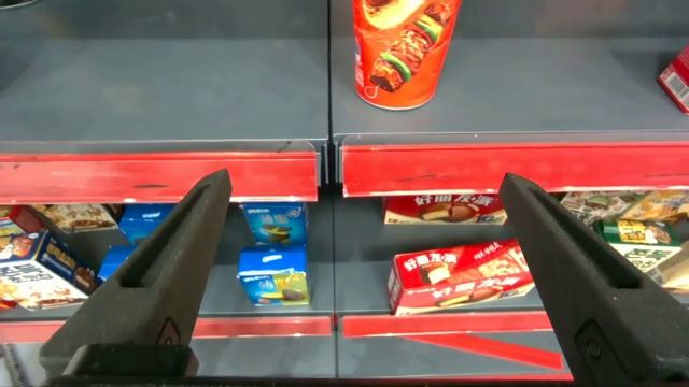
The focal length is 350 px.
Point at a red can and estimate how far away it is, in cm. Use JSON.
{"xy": [404, 54], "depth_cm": 27.2}
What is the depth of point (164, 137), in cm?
27.7
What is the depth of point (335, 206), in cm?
71.4
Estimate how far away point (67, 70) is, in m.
0.320
